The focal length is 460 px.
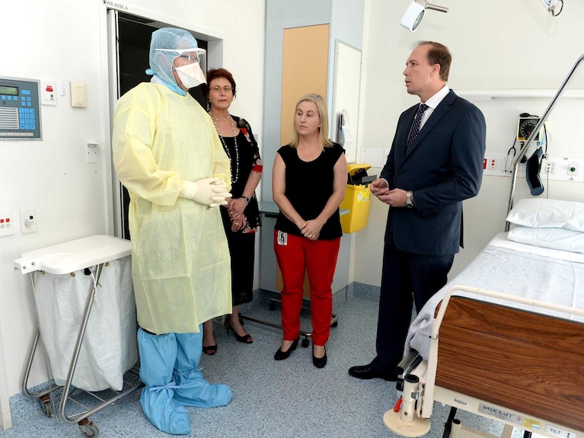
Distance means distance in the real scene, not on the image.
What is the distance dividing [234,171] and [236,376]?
1.14 meters

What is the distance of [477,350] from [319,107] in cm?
159

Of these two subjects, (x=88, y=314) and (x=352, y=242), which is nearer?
(x=88, y=314)

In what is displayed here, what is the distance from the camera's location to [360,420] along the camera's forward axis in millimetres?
2160

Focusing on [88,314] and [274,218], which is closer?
[88,314]

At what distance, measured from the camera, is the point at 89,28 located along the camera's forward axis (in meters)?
2.16

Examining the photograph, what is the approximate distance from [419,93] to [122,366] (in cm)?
190

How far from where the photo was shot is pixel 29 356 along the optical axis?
2.08 metres

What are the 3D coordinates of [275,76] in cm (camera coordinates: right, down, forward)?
(-12, -102, 329)

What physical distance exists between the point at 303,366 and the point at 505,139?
2.05m

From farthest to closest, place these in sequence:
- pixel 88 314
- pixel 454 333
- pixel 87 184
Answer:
pixel 87 184 → pixel 88 314 → pixel 454 333

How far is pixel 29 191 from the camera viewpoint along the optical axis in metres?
2.01

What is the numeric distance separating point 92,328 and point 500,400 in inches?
63.3

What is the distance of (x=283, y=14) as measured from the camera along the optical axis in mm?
3208

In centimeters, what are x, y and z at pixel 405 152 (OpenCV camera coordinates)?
(56, -33, 226)

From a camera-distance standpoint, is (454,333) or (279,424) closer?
(454,333)

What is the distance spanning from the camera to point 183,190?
1.92m

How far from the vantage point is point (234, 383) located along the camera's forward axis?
242 cm

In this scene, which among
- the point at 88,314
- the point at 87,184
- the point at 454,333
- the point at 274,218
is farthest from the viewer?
the point at 274,218

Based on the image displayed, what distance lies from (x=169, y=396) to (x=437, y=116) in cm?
178

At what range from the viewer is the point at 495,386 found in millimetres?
1320

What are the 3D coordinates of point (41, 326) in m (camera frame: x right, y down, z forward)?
(-1.11, 0.48, 2.01)

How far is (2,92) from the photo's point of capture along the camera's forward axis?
1863 millimetres
